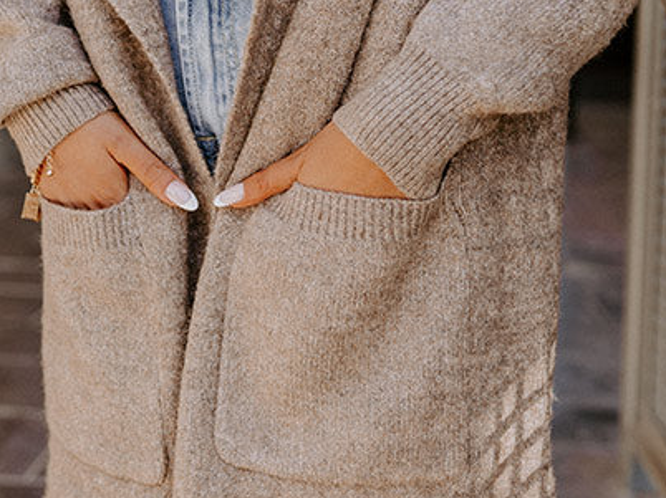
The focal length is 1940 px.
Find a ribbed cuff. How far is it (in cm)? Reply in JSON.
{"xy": [410, 121], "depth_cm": 120.8}
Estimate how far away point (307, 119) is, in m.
1.27
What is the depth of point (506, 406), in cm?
128.7
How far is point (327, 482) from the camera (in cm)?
125.3
